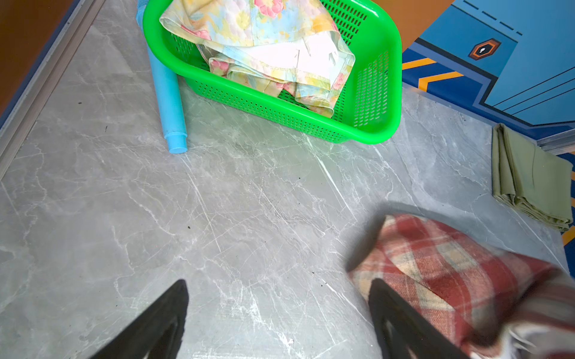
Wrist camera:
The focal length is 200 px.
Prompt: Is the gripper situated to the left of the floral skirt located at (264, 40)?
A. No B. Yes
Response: A. No

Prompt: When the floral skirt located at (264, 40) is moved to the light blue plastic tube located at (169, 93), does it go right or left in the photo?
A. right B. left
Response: B. left

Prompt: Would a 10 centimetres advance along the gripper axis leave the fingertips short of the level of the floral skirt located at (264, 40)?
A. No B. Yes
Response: B. Yes

